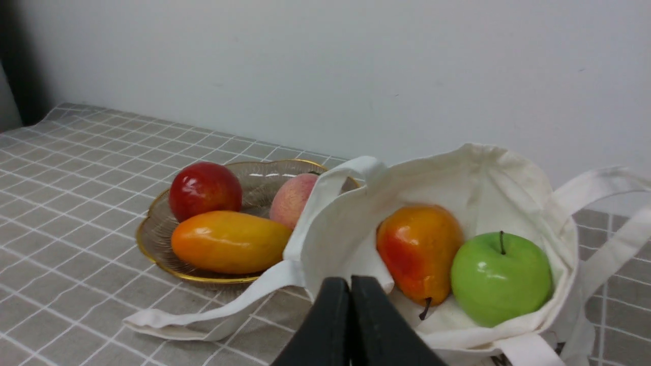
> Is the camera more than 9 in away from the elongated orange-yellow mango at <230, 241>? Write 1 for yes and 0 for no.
1
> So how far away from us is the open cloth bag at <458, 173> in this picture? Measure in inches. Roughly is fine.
It's 17 in away.
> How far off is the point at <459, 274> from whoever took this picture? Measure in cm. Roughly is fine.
Close to 39 cm.
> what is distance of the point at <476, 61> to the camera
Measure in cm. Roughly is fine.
Depth: 56 cm.
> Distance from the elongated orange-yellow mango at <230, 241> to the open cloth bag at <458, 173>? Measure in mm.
I get 229 mm.
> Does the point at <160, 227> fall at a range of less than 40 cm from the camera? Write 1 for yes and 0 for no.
0
